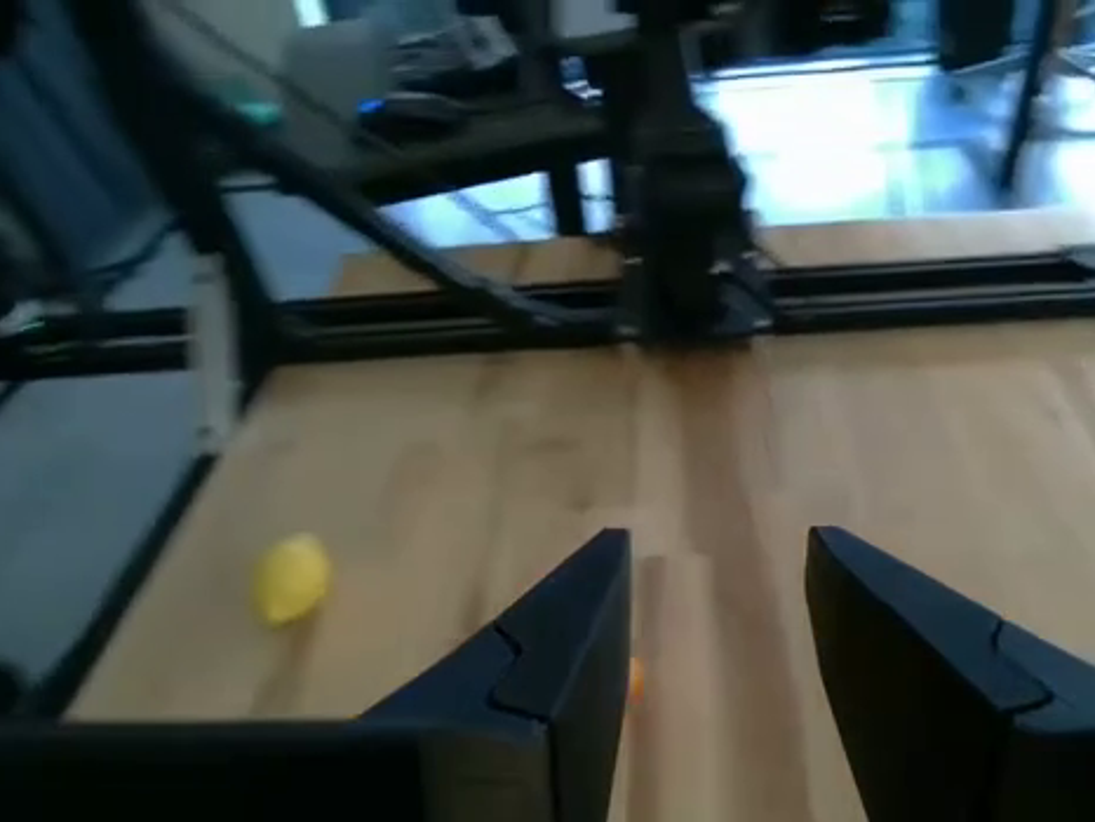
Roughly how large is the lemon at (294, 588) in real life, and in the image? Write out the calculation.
Actual size ~ 4.3 cm
Opposite edges: (274, 548), (306, 613)
Apparent size = sqrt((306 - 274)**2 + (613 - 548)**2) = 72 px
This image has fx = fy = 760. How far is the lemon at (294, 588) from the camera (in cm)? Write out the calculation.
Depth = focal length * actual size / apparent size = 760 * 4.3 / 72 = 45.4 cm
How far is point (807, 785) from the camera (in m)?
0.36
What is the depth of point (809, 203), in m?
2.49
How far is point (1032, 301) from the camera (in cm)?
61.6
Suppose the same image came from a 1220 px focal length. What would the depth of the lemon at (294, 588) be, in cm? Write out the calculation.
Depth = focal length * actual size / apparent size = 1220 * 4.3 / 72 = 72.9 cm
